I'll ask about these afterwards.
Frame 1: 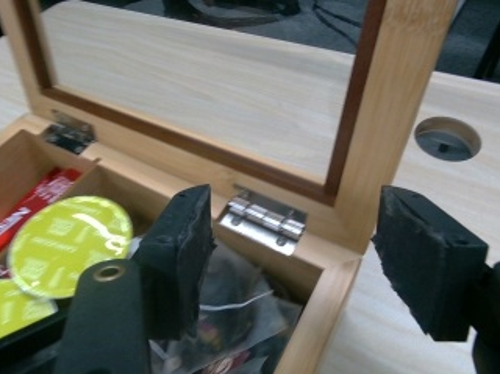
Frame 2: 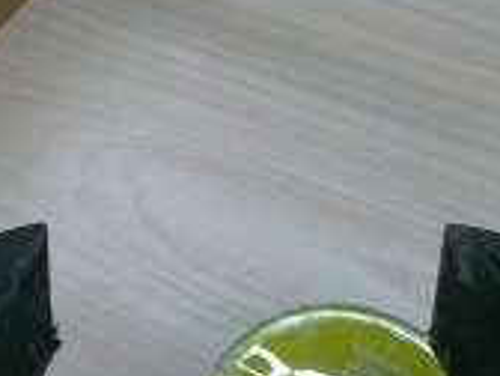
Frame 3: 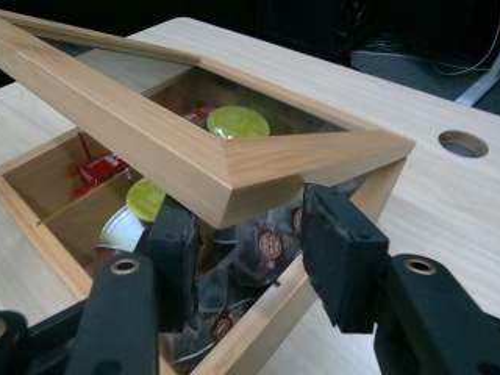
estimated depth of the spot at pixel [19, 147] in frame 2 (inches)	7
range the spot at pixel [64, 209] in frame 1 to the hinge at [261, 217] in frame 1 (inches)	4
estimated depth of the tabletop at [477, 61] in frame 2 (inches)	9
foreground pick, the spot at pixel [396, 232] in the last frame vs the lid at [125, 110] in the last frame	lid at [125, 110] in the last frame
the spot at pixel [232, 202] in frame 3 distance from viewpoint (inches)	3
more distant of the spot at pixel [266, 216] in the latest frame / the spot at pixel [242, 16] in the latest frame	spot at pixel [242, 16] in the latest frame
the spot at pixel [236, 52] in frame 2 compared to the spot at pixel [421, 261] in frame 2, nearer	spot at pixel [421, 261] in frame 2
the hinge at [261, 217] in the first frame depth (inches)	6
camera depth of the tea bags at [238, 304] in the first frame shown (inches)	5
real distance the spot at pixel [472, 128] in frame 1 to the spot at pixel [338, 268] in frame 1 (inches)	8
